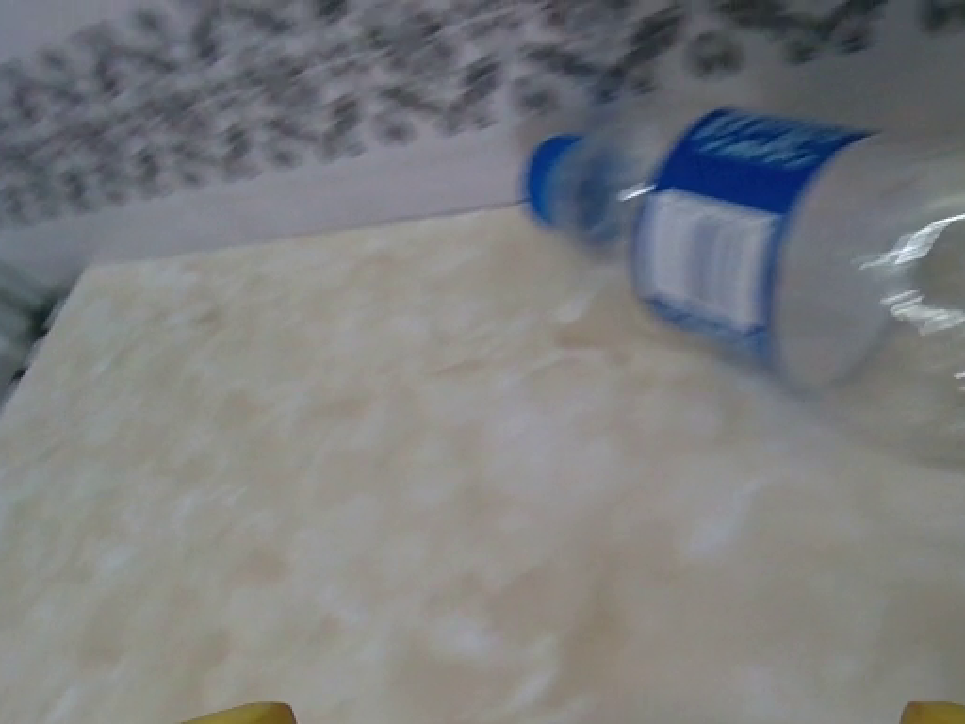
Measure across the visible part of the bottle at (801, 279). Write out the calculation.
Physical size: about 5.7 cm
Endpoints: (789, 388), (819, 124)
Size in pixels = sqrt((819 - 789)^2 + (388 - 124)^2) = 266 px
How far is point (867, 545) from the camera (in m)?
0.172
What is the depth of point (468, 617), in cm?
21.2
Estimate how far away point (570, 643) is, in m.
0.195
